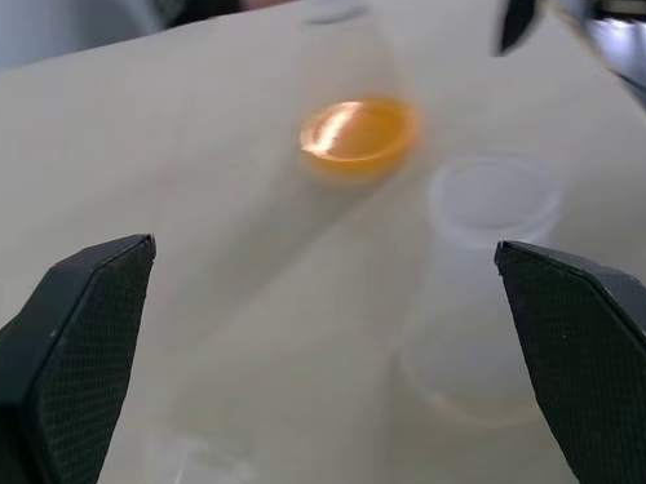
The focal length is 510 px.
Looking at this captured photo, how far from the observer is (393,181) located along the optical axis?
376 millimetres

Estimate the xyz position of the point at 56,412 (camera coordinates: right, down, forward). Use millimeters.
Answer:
(-32, 20, 59)

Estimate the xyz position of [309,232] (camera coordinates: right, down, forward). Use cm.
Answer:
(-1.0, -0.7, 35.9)

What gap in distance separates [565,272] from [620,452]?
2.6 centimetres

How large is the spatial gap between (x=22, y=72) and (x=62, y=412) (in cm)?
85.5

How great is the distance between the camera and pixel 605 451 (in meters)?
0.072

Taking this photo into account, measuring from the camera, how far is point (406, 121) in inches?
16.33

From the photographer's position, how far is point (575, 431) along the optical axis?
3.06 inches

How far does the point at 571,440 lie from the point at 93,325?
2.82 inches

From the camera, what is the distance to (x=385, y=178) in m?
0.380

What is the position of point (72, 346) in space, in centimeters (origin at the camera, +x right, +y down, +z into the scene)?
(-3.2, 1.3, 6.3)

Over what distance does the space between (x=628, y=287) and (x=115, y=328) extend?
75 millimetres

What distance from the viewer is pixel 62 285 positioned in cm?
6.9

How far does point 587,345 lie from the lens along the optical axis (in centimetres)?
7.5

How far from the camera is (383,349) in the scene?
28.0cm

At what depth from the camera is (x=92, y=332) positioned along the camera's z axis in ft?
0.223
